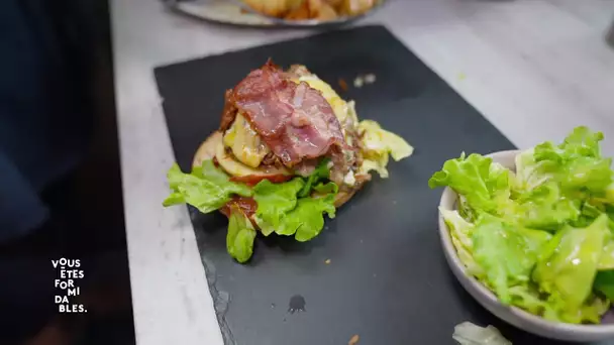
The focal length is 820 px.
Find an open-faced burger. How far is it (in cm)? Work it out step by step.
Pixel: (283, 158)
Edge pixels: (166, 205), (376, 122)
Size in pixels = sqrt((376 - 166)**2 + (205 - 122)**2) = 226 px
Actual size ~ 14.5 cm
Depth = focal length * actual size / size in pixels = 820 * 14.5 / 226 = 52.6 cm
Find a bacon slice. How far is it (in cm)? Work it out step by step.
Pixel: (285, 115)
Edge pixels: (236, 86), (339, 150)
Size in pixels = sqrt((339 - 236)**2 + (150 - 86)**2) = 121 px
Actual size ~ 7.8 cm
Depth = focal length * actual size / size in pixels = 820 * 7.8 / 121 = 52.9 cm
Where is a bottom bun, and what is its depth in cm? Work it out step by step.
Pixel: (216, 139)
Edge pixels: (198, 147), (355, 192)
Size in pixels = sqrt((355 - 198)**2 + (192 - 147)**2) = 163 px
Actual size ~ 11.2 cm
Depth = focal length * actual size / size in pixels = 820 * 11.2 / 163 = 56.3 cm
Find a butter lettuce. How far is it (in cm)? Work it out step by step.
Pixel: (268, 196)
Edge pixels: (171, 194), (334, 212)
Size in pixels = sqrt((334 - 171)**2 + (212 - 194)**2) = 164 px
Actual size ~ 10.4 cm
Depth = focal length * actual size / size in pixels = 820 * 10.4 / 164 = 52.0 cm
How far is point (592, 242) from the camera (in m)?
0.422
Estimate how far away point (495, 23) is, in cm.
74.8
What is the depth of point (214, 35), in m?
0.725
